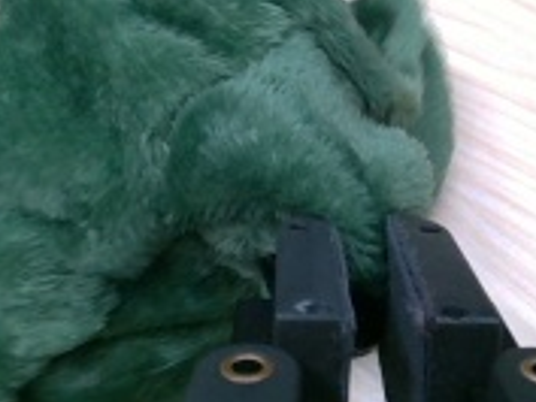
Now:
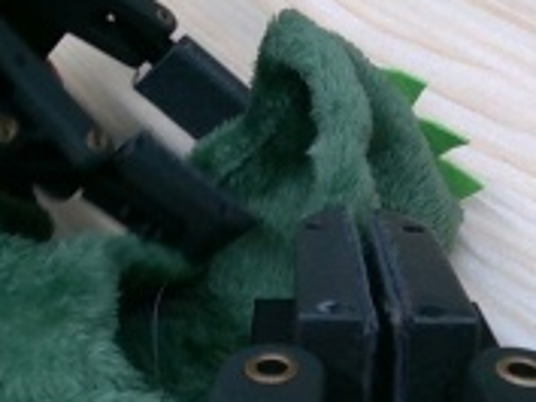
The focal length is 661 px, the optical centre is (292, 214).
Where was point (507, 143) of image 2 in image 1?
[494, 80]
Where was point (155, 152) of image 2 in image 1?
moved
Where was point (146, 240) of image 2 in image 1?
moved
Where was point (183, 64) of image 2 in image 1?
moved
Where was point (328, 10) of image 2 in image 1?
out of view
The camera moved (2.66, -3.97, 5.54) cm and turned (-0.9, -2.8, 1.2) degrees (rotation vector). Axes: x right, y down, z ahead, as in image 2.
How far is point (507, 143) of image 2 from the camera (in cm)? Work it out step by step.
Same point in image 1: (494, 80)
Lens distortion: small
With the camera's turn undone = (494, 80) rotated by (0.9, 2.8, -1.2) degrees = (528, 62)
Disparity in y = 62 - 143 = -81 px
Pixels from centre = 62 - 214 = -152 px
Depth = (focal length × move down - pixels from centre × move ahead) / disparity = (661 × (-3.97) - (-152) × 5.54) / (-81) = (-2624.17 - (-842.08)) / (-81) = -1782.09 / (-81) = 22.0 cm
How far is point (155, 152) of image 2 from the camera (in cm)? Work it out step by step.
Same point in image 1: it moved, so can't triangulate
Depth ≈ 15.3 cm
